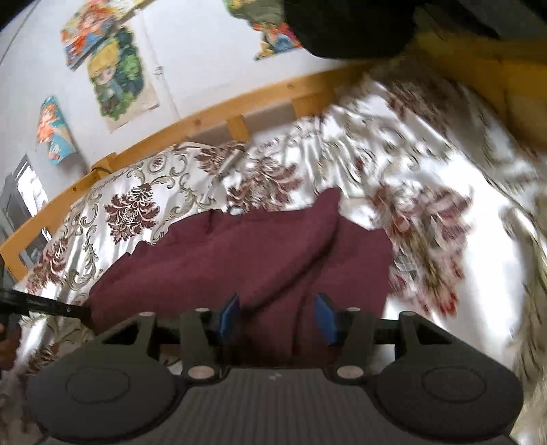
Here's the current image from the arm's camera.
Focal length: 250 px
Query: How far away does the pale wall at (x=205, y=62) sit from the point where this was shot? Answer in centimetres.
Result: Its depth is about 60.9 centimetres.
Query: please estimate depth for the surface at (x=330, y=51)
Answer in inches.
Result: 14.3 inches or so.
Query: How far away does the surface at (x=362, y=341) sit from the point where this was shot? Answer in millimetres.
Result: The camera is 72 millimetres from the surface at (x=362, y=341).
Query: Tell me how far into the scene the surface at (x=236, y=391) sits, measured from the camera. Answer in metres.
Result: It's roughly 0.051 metres from the lens.
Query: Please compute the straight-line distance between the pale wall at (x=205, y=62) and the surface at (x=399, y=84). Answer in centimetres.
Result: About 55.1 centimetres.
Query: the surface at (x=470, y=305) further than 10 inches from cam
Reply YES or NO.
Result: NO.
